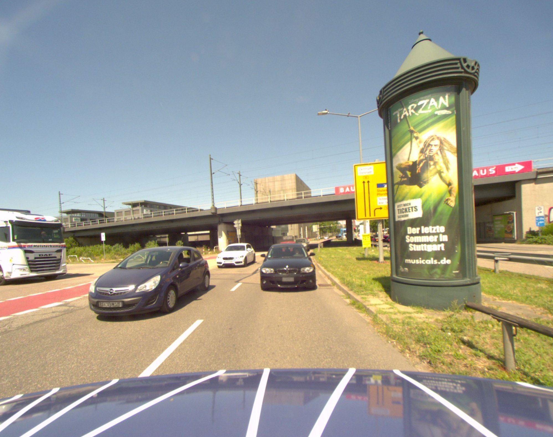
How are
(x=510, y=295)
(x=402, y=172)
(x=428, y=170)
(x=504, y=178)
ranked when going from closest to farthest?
1. (x=428, y=170)
2. (x=402, y=172)
3. (x=510, y=295)
4. (x=504, y=178)

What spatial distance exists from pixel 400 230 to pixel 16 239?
16686 mm

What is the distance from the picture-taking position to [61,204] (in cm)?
5593

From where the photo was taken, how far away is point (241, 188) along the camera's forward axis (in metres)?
49.8

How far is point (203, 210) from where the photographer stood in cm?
4155

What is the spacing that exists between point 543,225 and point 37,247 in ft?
125

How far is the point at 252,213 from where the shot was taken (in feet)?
128

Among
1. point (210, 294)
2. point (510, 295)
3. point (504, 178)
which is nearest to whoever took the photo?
point (510, 295)

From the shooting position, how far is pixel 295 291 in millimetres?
7974

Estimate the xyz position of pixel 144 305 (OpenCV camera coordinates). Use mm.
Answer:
(-2596, 1692, 4704)

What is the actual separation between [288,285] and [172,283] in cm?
335

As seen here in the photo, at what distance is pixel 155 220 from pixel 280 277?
4274 cm

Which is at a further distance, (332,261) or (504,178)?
(504,178)

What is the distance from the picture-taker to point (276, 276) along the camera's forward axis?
23.8 feet

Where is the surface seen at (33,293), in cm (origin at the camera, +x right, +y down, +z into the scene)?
(-992, 304, 968)

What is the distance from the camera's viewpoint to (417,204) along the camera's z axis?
4.73 metres

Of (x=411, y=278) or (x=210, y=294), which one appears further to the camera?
(x=210, y=294)

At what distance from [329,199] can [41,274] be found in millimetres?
27798

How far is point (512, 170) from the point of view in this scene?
25479 mm

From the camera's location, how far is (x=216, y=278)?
37.2 ft

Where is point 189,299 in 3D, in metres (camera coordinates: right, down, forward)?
(-2.64, 2.42, 7.28)

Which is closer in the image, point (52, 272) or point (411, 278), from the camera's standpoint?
point (411, 278)

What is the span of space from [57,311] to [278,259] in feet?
22.8
